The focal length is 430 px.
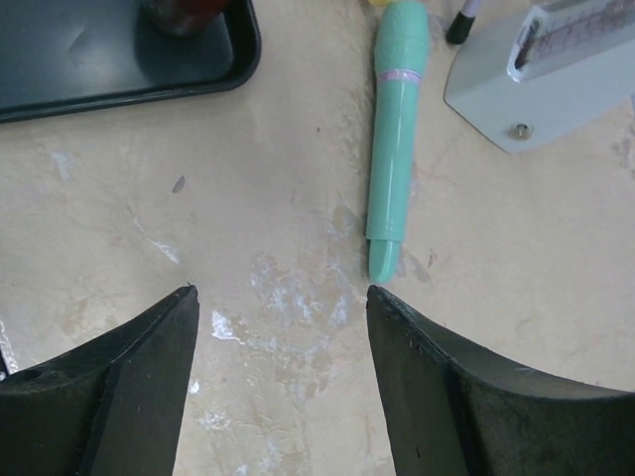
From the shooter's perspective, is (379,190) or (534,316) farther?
(534,316)

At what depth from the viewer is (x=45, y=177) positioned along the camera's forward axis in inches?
10.78

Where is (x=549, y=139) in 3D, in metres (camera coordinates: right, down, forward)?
(0.217, -0.093, 0.422)

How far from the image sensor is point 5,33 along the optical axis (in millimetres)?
266

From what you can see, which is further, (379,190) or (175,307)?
(379,190)

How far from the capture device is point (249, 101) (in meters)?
0.339

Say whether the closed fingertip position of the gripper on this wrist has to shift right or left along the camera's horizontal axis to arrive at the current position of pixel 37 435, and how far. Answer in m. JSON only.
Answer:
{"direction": "left", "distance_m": 0.020}

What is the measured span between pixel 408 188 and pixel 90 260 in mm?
252

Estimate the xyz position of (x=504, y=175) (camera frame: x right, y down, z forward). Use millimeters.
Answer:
(191, -64, 456)

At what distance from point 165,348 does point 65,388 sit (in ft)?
0.127

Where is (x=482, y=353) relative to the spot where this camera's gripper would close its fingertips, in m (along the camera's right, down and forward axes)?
(0.047, -0.004, -0.055)

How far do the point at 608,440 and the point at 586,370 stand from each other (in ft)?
1.771

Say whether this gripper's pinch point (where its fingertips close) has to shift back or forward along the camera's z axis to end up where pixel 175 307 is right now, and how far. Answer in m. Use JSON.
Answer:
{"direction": "back", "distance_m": 0.035}

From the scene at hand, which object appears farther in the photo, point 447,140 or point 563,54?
point 447,140

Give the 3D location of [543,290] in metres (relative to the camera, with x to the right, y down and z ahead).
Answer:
(0.239, 0.056, 0.474)

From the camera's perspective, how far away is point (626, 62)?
0.328 metres

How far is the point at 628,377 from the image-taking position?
531 millimetres

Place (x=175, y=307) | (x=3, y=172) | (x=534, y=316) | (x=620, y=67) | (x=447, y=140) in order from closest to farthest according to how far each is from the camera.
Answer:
(x=175, y=307)
(x=3, y=172)
(x=620, y=67)
(x=447, y=140)
(x=534, y=316)

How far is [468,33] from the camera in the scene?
0.421 meters

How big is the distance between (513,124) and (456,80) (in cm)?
6.7

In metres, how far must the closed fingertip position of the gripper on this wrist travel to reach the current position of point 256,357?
0.199

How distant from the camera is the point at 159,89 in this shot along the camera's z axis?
1.007ft

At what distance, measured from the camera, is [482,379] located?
0.076 metres

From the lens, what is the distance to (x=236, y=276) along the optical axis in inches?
12.93

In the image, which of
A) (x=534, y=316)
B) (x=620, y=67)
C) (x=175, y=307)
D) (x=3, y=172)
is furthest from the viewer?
(x=534, y=316)

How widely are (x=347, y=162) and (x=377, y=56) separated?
91 mm

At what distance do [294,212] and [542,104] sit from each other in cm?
23.6
